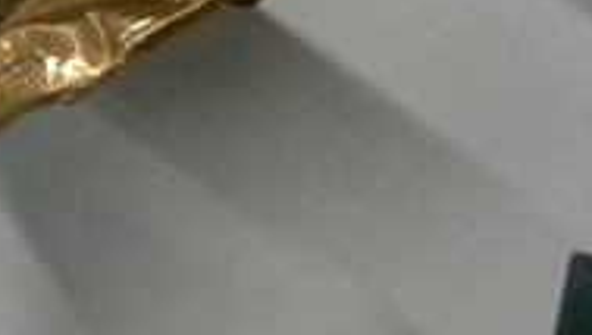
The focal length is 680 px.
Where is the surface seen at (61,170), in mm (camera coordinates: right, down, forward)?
(-57, 0, 159)

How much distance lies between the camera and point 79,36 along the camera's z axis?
0.10m

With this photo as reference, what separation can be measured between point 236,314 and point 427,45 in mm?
80

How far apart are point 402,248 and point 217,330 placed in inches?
1.63

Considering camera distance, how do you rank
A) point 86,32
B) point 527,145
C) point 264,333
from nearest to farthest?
point 86,32
point 264,333
point 527,145

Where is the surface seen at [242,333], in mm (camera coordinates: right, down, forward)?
(-11, 34, 136)

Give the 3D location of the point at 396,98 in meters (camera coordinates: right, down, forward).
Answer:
(0.022, -0.015, 0.166)

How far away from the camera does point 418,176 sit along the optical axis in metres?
0.15

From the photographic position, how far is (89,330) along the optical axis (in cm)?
13.7

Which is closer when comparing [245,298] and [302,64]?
[245,298]

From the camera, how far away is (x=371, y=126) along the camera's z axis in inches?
6.38

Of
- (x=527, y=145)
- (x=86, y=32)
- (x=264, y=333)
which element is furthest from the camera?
(x=527, y=145)

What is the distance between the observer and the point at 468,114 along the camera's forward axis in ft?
0.53

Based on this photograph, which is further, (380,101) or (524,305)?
(380,101)

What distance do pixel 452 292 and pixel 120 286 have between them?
68 mm

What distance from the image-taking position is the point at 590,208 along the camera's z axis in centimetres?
14.9

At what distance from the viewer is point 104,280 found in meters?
0.14

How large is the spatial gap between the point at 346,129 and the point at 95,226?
0.06 metres

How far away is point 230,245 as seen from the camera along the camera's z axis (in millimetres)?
147

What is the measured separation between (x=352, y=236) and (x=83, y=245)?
59 mm

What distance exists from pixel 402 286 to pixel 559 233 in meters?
0.03

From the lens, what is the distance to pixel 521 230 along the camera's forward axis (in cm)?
14.7

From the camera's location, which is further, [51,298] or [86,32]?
[51,298]
